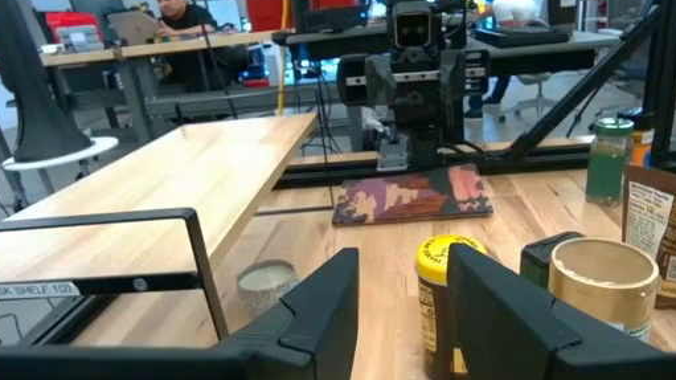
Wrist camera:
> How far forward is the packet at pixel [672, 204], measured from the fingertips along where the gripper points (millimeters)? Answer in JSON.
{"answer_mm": 221}
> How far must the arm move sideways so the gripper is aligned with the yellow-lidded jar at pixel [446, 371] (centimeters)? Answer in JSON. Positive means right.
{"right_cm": 4.6}
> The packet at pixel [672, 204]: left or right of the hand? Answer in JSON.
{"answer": "right"}
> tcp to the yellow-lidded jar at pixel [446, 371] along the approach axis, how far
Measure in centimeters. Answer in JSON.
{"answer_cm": 15.3}
